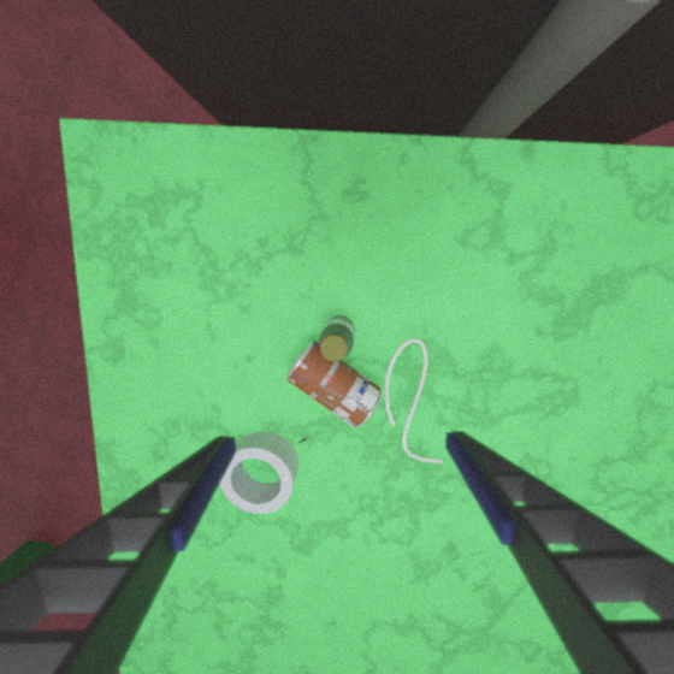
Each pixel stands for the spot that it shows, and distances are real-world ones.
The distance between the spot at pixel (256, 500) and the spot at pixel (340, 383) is 237 millimeters.
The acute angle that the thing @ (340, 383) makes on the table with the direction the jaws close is 37 degrees.
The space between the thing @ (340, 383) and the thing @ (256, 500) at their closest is 100 millimeters.
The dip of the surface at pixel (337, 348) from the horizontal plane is 0 degrees.
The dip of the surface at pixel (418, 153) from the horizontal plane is 0 degrees.
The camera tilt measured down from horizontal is 76 degrees.
